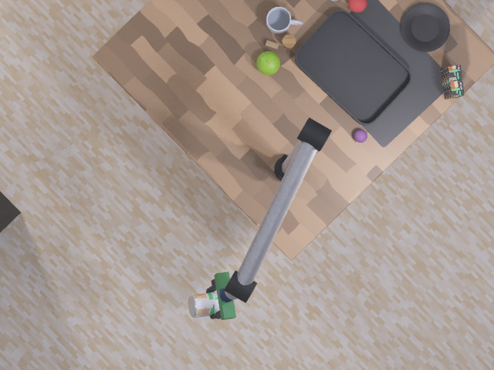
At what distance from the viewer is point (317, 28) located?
4.835 metres

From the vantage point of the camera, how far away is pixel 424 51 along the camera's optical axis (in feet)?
15.950

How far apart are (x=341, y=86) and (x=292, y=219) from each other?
426 mm

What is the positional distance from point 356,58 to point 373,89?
106 millimetres

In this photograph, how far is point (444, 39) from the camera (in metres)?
4.862

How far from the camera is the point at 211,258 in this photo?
5515mm

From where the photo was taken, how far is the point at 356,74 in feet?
15.989

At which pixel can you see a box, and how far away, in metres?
[452,82], 4.705 metres

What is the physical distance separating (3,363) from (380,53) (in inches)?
67.55

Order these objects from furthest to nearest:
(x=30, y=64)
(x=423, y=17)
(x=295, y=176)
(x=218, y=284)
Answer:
1. (x=30, y=64)
2. (x=423, y=17)
3. (x=218, y=284)
4. (x=295, y=176)

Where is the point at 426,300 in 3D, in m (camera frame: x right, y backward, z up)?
(0.612, -5.516, -0.393)

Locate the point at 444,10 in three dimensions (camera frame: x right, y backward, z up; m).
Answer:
(0.597, -4.876, 0.527)

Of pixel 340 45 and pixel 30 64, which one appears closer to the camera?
pixel 340 45

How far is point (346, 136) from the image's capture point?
487.9 cm

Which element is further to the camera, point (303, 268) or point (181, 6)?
point (303, 268)

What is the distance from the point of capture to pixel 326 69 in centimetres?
487.3

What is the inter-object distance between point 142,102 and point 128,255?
809mm

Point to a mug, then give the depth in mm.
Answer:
(280, 20), 4872 mm

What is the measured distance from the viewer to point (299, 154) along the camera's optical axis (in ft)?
13.621
